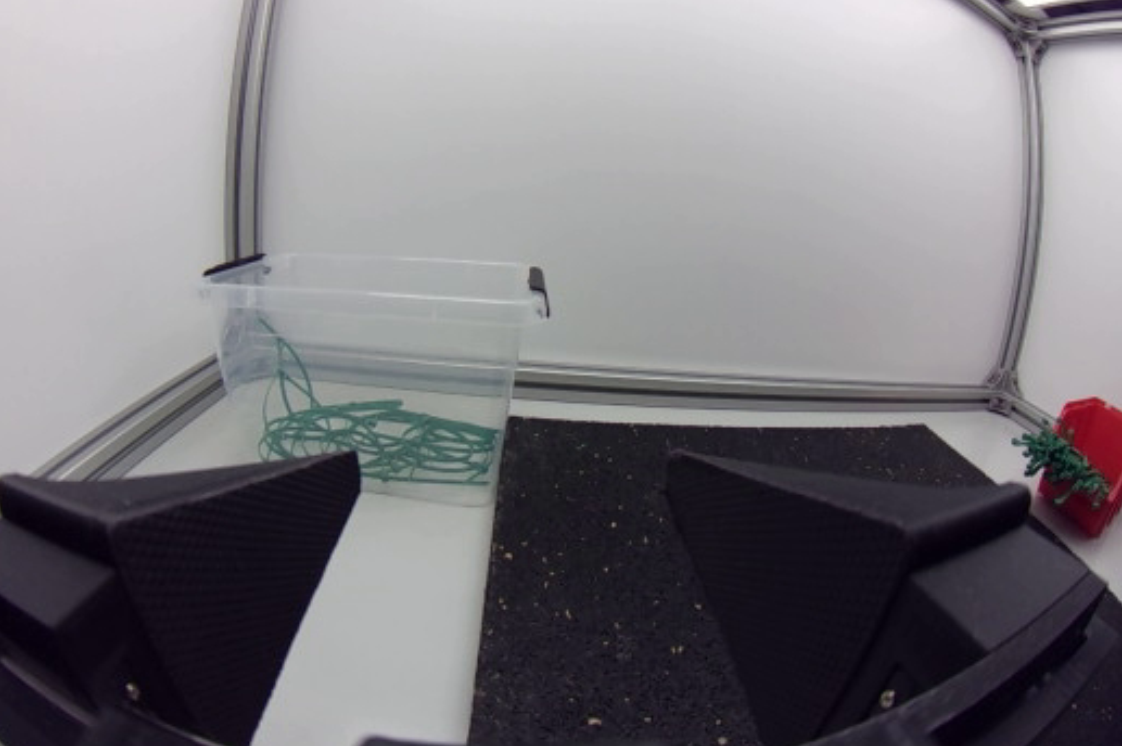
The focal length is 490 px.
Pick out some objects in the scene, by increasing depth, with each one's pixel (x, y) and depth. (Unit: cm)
1. clear plastic bin: [409, 365], 34.2 cm
2. green cable: [391, 443], 36.2 cm

